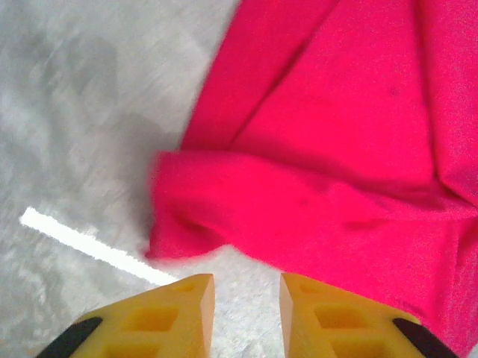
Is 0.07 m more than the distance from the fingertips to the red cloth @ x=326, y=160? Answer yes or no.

no

